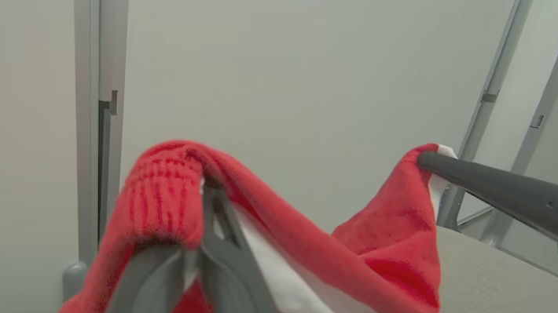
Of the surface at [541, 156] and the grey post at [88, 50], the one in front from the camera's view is the grey post at [88, 50].
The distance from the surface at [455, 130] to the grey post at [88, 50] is 95.5 cm.
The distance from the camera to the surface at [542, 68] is 126.2 cm.
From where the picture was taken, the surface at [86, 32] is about 41.5 cm away.
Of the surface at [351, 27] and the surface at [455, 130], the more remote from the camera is the surface at [455, 130].
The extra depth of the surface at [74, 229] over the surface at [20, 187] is 6.9 cm.
